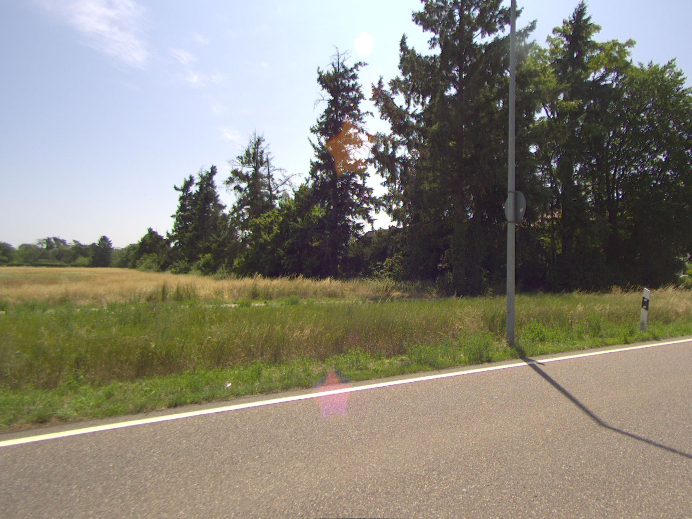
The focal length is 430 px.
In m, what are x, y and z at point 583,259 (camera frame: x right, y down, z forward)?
(16.80, 0.00, 29.71)

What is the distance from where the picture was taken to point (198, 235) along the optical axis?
75.0 meters

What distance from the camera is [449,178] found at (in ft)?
83.9

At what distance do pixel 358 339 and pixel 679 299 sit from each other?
591 inches

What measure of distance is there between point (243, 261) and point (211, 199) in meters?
38.1

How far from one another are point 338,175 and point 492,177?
17712mm

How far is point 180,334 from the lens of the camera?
20.1 feet

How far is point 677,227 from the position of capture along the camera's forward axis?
96.6 ft

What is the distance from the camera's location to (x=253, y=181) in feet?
169

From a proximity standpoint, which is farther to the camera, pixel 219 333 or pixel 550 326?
pixel 550 326

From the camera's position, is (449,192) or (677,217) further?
(677,217)

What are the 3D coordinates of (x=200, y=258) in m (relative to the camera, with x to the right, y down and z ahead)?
(-22.23, -0.18, 65.60)

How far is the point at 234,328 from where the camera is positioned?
7.11 meters

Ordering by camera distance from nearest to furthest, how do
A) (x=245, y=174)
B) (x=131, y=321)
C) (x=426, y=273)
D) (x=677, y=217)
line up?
(x=131, y=321) → (x=677, y=217) → (x=426, y=273) → (x=245, y=174)

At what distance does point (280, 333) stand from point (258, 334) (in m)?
0.33

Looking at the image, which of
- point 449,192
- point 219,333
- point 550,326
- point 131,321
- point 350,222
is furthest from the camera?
point 350,222

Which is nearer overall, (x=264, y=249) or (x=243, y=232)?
(x=264, y=249)

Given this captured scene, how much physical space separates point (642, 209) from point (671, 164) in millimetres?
3306

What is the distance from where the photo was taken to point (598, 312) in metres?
11.2

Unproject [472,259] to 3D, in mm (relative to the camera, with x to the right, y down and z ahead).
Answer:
(7824, 25, 26022)

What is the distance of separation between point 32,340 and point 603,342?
980 cm

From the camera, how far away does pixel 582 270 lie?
30.2 metres

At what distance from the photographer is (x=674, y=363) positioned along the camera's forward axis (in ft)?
21.7
